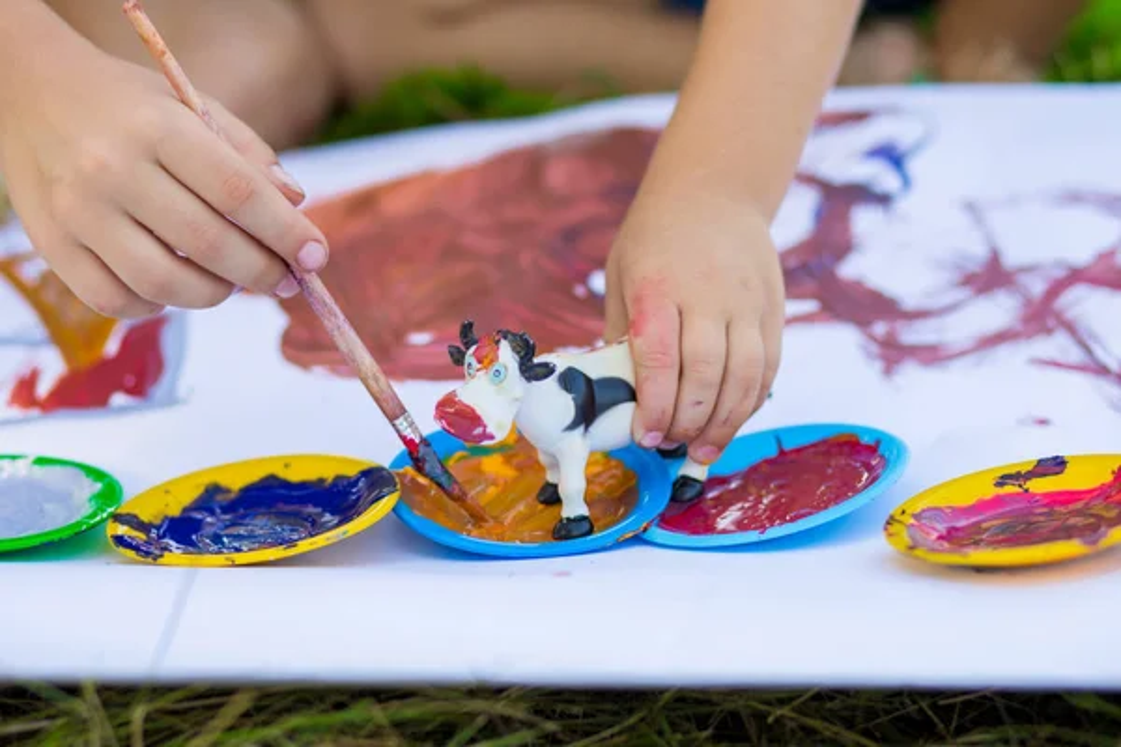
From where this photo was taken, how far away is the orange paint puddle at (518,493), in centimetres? 71.1 centimetres
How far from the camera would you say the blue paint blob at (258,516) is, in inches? 27.6 inches
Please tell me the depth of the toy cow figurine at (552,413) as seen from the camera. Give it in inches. 25.9 inches
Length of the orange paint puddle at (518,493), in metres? 0.088 metres
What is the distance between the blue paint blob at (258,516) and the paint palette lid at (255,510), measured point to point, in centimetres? 0.4 centimetres
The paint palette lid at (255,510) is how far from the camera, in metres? 0.705 metres
